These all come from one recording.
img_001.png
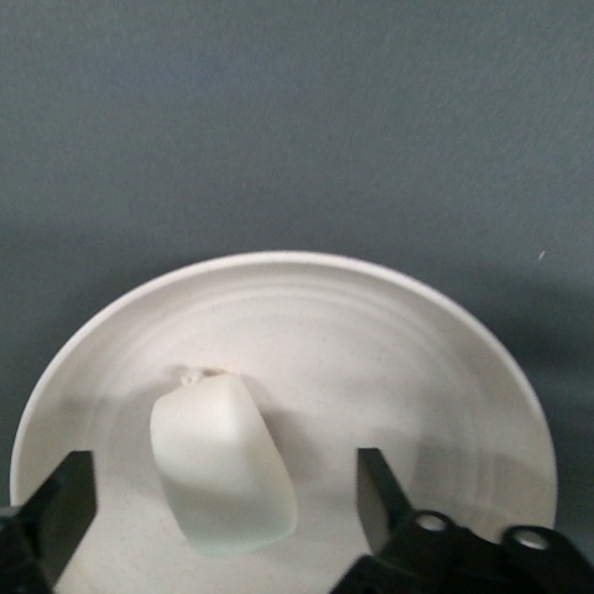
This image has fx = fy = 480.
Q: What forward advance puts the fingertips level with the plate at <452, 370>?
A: 1.8 centimetres
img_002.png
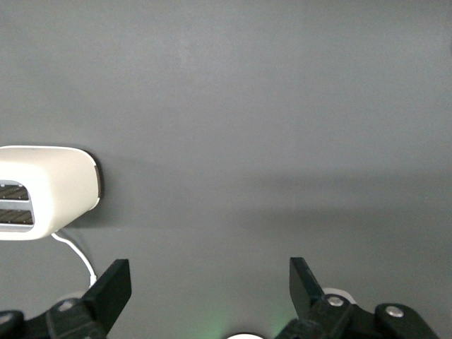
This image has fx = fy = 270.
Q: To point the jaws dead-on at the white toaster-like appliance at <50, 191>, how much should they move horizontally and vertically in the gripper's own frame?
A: left 26.1 centimetres and up 1.2 centimetres
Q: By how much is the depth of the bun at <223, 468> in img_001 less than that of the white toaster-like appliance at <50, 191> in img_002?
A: 26.1 centimetres
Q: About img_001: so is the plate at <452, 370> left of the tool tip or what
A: no
